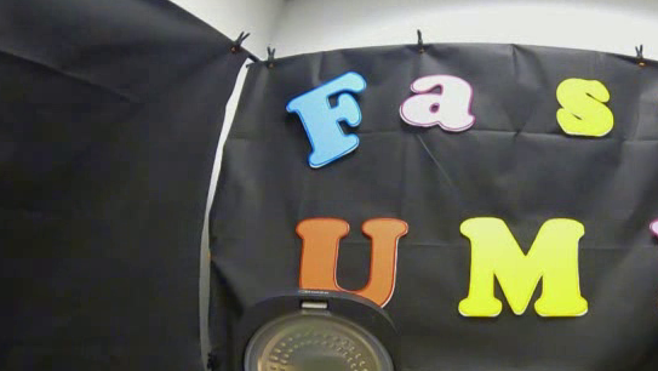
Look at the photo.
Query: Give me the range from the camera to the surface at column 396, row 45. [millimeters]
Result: 1226 mm
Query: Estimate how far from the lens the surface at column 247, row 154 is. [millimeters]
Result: 1205 mm
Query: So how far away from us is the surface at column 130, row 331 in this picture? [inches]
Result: 32.8 in
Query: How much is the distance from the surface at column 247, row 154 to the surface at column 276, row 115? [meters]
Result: 0.175 m
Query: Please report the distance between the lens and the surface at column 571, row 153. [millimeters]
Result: 883 mm
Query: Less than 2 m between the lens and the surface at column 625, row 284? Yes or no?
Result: yes
